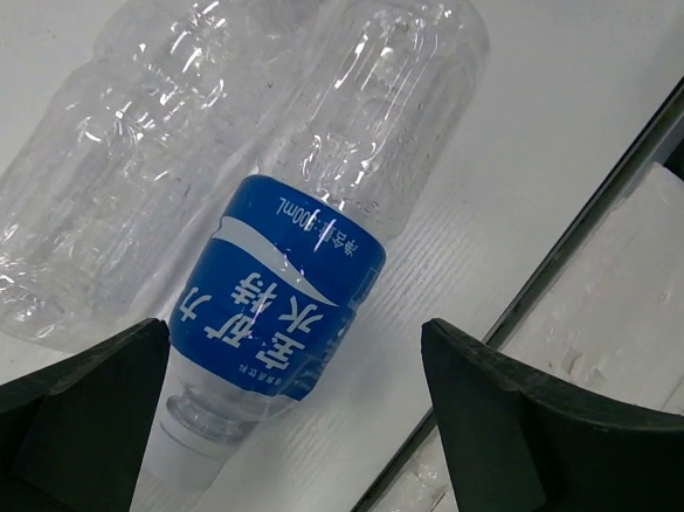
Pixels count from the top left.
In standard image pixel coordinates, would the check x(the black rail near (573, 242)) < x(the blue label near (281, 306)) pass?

no

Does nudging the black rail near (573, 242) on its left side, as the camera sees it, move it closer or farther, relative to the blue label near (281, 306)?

farther

